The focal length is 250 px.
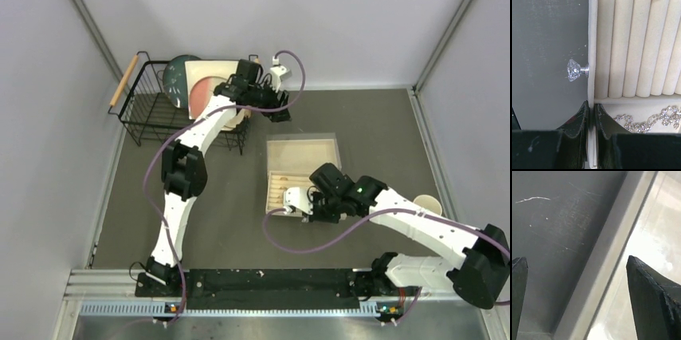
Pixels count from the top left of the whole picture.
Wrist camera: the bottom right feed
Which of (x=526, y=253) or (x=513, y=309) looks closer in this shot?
(x=513, y=309)

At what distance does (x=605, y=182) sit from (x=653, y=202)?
0.233 feet

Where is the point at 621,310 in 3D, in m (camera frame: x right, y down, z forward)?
(0.025, 0.055, 0.263)

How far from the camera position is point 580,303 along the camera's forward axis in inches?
9.72

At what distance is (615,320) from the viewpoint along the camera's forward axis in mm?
259

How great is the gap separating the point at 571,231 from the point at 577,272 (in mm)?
48

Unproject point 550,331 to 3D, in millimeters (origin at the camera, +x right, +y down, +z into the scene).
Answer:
(-52, 84, 287)

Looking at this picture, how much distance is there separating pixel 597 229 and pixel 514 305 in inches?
7.91

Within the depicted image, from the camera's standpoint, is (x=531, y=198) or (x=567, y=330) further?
(x=531, y=198)

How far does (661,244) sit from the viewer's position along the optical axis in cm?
28.3

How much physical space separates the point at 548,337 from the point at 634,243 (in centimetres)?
14.1

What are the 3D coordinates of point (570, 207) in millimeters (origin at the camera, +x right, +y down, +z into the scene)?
(-31, -58, 299)

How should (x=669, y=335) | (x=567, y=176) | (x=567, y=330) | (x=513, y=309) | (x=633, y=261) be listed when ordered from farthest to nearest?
1. (x=567, y=176)
2. (x=567, y=330)
3. (x=633, y=261)
4. (x=513, y=309)
5. (x=669, y=335)

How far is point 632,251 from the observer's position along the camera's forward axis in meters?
0.26

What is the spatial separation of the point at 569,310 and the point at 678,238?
14.5 cm

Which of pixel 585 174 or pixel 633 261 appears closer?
pixel 633 261

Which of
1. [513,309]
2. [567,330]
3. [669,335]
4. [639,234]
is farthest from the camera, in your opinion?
[639,234]

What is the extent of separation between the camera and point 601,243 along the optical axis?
27.7 cm

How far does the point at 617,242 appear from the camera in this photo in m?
0.24

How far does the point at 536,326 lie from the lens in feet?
0.92

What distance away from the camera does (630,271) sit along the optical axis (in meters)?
0.14

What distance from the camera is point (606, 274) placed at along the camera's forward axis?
0.772ft

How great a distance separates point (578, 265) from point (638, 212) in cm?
10.1
